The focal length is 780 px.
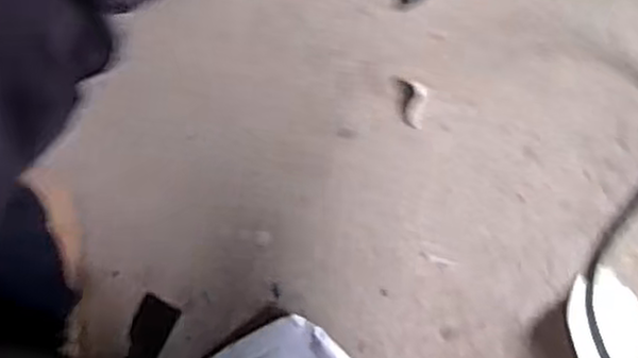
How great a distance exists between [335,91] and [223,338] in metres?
0.23

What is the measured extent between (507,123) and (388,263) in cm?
15.7

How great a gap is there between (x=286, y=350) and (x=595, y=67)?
0.36m

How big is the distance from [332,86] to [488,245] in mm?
189

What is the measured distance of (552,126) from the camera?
2.198ft

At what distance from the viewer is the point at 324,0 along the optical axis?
65.8 cm

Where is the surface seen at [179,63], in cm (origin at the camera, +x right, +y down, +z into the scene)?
(-12.0, -9.9, 66.1)

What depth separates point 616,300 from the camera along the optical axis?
26.09 inches

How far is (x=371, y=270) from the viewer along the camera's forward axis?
0.67 m

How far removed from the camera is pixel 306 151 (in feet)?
2.20

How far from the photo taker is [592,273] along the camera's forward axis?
666mm

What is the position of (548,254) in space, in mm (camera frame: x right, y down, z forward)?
(192, 63, 666)

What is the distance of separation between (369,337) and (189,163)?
0.707ft

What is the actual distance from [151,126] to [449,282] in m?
0.29

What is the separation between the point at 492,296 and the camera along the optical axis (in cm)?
67.0

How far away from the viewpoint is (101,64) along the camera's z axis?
307 millimetres

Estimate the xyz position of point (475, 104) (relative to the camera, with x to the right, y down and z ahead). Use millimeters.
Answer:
(133, -63, 668)

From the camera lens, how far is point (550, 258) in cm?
66.6
